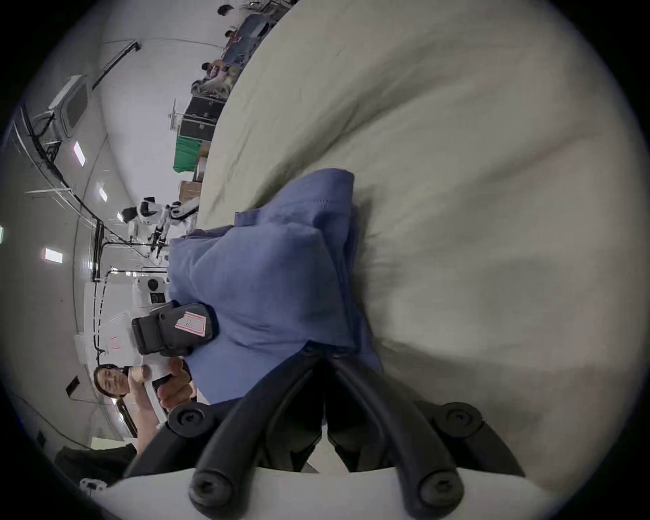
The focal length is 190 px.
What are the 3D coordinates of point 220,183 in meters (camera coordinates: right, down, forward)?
(-0.280, -0.207, 0.442)

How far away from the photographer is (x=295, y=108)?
0.158 metres

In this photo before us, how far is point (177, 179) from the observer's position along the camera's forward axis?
22.015ft

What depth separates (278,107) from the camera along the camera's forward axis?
0.633 feet

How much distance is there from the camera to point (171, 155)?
5781mm

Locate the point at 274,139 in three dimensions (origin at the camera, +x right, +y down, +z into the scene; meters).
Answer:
(-0.059, -0.141, 0.191)

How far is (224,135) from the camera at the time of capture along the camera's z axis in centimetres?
56.9

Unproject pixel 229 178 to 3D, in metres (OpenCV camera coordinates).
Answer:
(-0.202, -0.174, 0.352)

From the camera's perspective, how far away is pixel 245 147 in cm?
28.3

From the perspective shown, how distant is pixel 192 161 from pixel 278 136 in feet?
31.171

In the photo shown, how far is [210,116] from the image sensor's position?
346.8cm

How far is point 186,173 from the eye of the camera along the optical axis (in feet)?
22.820

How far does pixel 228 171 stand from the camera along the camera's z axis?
37.4cm
